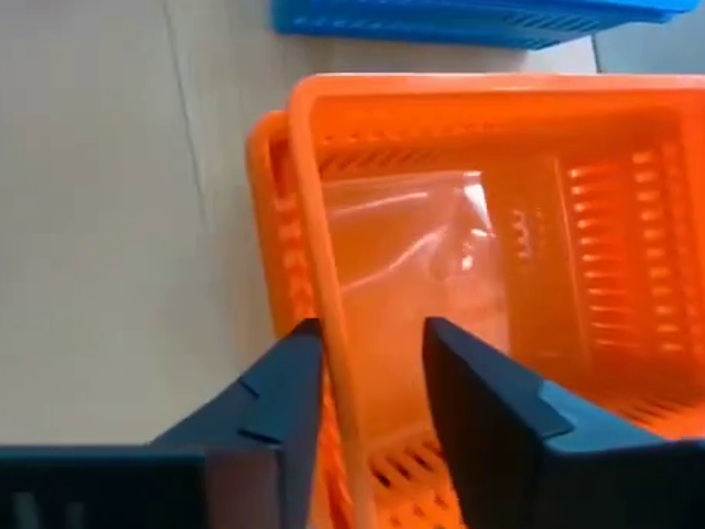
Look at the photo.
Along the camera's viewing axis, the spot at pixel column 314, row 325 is 0.10 metres out.
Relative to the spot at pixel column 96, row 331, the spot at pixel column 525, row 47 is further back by 0.11 metres.
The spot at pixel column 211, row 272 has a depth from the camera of 0.31 metres.
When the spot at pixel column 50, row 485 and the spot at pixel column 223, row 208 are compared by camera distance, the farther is the spot at pixel column 223, row 208.
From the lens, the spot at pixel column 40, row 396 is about 0.27 metres away.
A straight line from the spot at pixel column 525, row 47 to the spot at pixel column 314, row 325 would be 0.37 metres long.
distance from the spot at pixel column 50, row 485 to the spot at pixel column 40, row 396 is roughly 0.29 metres
